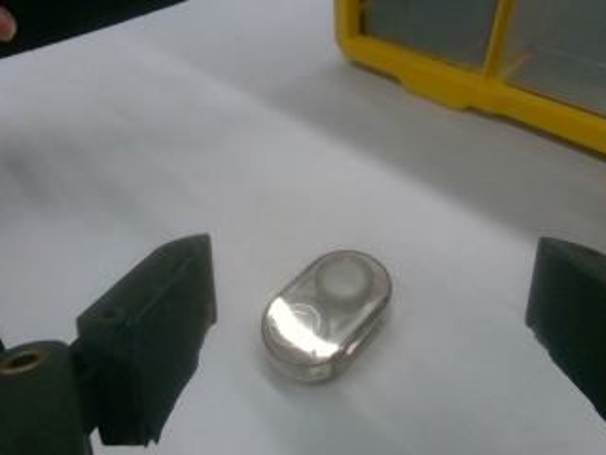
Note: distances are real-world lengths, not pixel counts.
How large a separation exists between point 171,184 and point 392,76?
0.655 feet

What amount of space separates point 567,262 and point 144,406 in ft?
0.257

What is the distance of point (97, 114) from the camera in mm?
334

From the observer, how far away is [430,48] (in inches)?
11.88

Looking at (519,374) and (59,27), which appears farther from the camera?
(59,27)

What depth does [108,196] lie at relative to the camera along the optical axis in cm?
26.4

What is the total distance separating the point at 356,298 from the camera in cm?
17.6

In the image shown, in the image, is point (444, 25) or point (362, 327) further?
point (444, 25)

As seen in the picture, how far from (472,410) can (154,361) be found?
0.442ft

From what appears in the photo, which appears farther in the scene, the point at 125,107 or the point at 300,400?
the point at 125,107

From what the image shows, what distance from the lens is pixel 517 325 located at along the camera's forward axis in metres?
0.178

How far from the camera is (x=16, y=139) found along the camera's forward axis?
1.045ft

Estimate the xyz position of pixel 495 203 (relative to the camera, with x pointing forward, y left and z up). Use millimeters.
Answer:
(230, -111, 14)

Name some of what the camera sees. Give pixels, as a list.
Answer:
- brass-coloured ring [23,363]

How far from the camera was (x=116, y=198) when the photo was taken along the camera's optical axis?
10.35 inches

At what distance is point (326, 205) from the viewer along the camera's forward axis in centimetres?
24.1

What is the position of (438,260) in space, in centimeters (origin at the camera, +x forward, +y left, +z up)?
(20.7, -6.9, -1.7)

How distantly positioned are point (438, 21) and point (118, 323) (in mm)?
302
